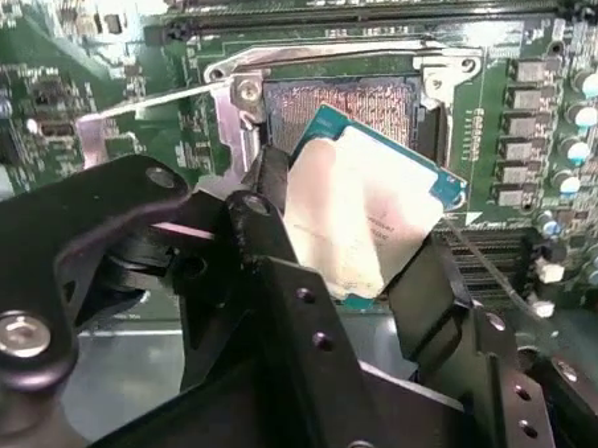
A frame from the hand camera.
**Question:** How far does the camera sit from pixel [475, 298]? Roughly is fine.
**Answer:** Approx. 247 mm

**Question:** What's the depth of pixel [345, 68] in this frame? Roughly is fine.
**Answer:** Approx. 198 mm

**Question:** In terms of distance to the camera, which is greater: pixel [105, 66] or pixel [238, 239]?
**Answer:** Pixel [105, 66]

**Question:** Which of pixel [248, 382] and pixel [237, 198] is at the greater distance from the camera?
**Answer:** Pixel [237, 198]

**Question:** Estimate the camera's range to pixel [130, 286]. Roughly is fine.
**Answer:** Approx. 101 mm

**Question:** dist pixel [345, 68] to pixel [237, 198]? Roughly is fine.
**Answer:** Approx. 105 mm

